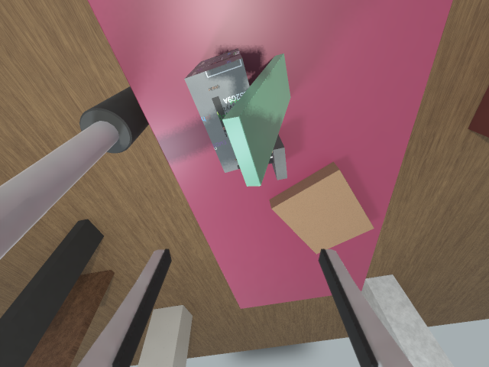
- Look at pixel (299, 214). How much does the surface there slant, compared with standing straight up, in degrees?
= 90
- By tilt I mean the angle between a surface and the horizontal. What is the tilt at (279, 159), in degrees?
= 1
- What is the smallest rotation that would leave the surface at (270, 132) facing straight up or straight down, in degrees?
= 70
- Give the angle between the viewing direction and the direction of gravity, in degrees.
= 37
